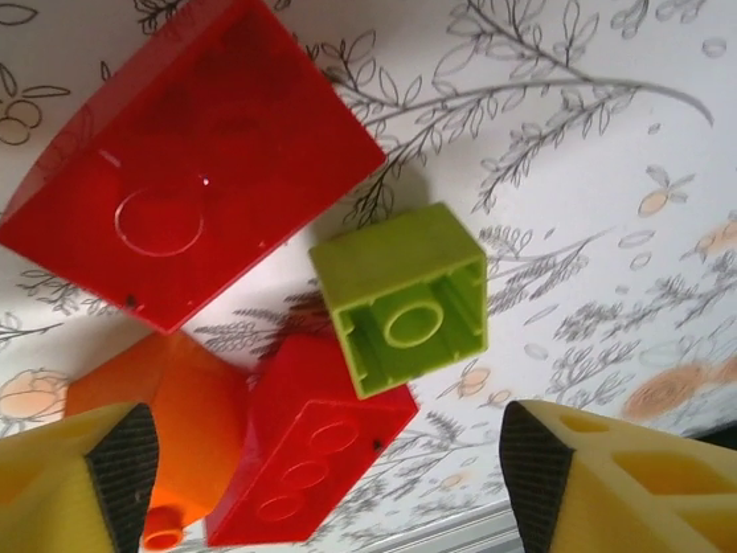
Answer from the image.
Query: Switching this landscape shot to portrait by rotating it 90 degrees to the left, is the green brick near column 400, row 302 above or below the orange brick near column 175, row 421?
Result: above
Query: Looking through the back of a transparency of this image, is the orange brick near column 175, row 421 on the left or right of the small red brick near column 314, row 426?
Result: right
